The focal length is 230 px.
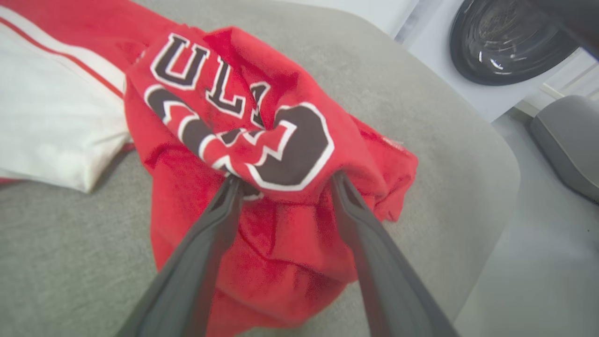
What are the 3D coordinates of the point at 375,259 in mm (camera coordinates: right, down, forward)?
(22, 28, 65)

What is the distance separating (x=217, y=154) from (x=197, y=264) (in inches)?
1.89

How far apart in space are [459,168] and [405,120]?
0.086 m

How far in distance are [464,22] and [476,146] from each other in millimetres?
669

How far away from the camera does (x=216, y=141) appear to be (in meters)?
0.104

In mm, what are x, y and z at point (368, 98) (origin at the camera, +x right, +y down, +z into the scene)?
(82, -74, 268)

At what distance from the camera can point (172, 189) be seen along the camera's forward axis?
115mm

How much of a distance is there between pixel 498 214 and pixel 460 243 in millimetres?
91

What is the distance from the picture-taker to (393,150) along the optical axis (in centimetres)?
18.7

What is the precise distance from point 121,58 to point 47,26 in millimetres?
61

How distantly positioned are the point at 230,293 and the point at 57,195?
3.86 inches

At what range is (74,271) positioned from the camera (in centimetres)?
9.6

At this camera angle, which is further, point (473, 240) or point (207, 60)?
point (473, 240)

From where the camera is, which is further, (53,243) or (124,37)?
(124,37)

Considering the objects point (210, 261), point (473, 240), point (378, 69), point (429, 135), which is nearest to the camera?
point (210, 261)

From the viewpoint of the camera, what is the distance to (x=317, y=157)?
9.6cm

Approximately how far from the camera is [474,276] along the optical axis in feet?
0.632

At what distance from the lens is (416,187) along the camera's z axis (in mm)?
218

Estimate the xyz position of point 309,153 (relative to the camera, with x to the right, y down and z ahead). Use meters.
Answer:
(0.005, -0.003, 0.096)

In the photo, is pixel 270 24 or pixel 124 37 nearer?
pixel 124 37

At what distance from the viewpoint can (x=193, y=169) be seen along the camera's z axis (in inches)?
4.89

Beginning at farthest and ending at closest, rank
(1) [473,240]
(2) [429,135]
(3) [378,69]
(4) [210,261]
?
(3) [378,69], (2) [429,135], (1) [473,240], (4) [210,261]

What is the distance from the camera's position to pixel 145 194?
4.84 inches
